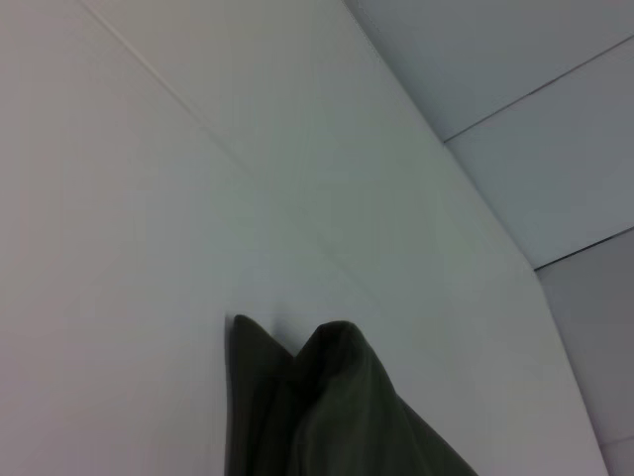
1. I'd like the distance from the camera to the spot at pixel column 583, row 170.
approximately 108.2 centimeters
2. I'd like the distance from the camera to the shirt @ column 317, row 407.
approximately 28.7 centimeters
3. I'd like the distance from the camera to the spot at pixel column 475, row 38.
approximately 93.2 centimeters
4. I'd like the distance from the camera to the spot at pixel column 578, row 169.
approximately 108.1 centimeters
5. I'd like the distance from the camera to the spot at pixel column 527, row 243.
approximately 119.9 centimeters
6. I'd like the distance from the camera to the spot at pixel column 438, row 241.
approximately 71.0 centimeters
